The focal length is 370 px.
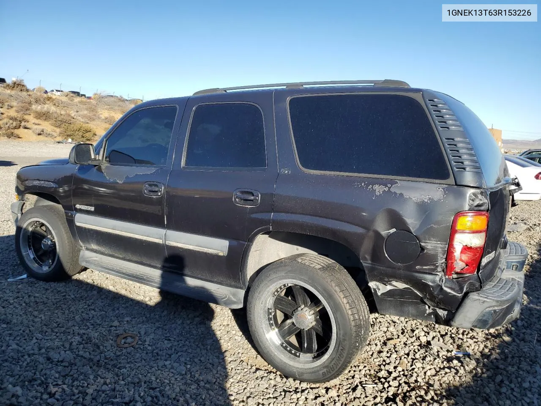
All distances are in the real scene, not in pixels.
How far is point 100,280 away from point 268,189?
2.68 meters

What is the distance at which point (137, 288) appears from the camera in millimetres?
4129

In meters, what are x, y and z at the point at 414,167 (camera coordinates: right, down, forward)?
(0.88, -0.22, 2.29)

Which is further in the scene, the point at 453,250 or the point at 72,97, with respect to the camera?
the point at 72,97

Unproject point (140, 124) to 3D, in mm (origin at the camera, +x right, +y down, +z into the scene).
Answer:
(-1294, -774, 3707)

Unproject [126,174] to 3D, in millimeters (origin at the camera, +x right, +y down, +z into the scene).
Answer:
(-1340, -261, 3469)

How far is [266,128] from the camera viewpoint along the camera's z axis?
2.89 metres

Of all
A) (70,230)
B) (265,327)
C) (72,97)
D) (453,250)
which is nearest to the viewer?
(453,250)

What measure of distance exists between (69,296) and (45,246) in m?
0.73

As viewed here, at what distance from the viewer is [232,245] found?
2.89m

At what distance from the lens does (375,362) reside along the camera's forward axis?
116 inches

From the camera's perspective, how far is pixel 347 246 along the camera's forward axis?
2.45 m

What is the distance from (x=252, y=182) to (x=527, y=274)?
3.93 meters

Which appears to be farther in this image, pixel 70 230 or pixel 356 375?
pixel 70 230

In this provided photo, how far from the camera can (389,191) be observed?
229 centimetres

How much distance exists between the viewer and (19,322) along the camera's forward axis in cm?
329

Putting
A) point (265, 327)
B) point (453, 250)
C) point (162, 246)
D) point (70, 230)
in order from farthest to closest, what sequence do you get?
1. point (70, 230)
2. point (162, 246)
3. point (265, 327)
4. point (453, 250)

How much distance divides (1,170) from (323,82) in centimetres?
1409

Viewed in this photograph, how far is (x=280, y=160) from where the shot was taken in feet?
9.07

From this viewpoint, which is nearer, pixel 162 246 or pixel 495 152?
pixel 495 152

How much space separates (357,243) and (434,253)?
0.45m

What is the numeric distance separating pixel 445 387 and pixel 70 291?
362 cm

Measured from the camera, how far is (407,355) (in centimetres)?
304
